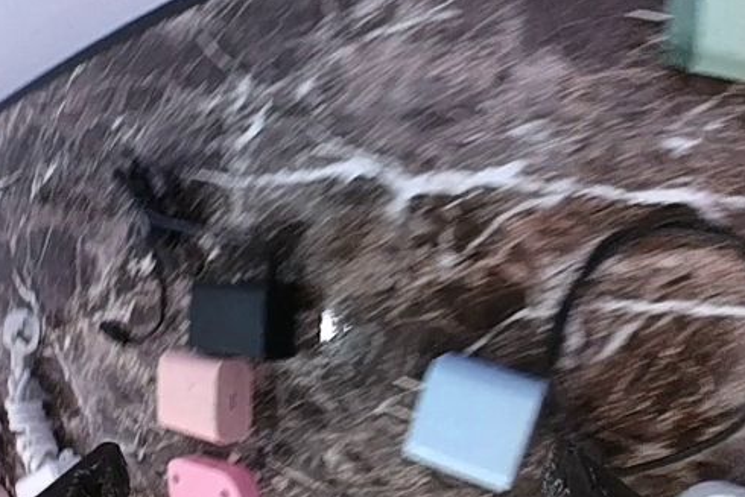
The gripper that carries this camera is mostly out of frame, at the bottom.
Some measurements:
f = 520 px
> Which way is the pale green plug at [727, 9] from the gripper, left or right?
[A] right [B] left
[A] right
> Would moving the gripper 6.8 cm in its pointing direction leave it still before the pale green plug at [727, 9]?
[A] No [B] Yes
[B] Yes
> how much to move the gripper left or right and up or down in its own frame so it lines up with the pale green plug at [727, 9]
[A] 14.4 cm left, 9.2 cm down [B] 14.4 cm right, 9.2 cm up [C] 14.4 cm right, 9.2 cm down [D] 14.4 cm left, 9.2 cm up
[B] 14.4 cm right, 9.2 cm up
